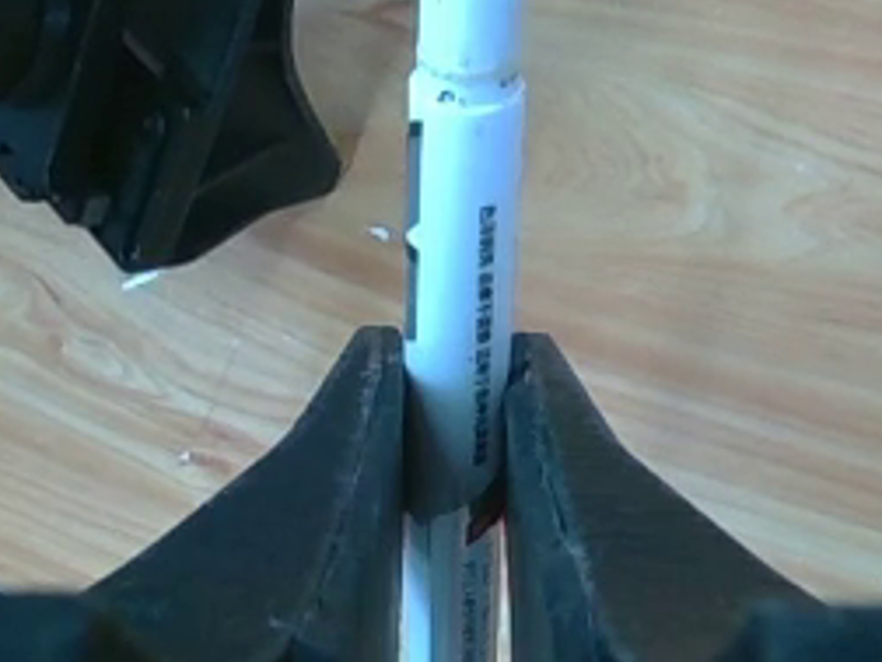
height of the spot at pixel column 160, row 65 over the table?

0.09 m

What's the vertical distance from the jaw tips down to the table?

0.21 m

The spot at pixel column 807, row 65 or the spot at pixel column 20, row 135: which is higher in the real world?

the spot at pixel column 20, row 135

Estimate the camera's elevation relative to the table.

0.34 m

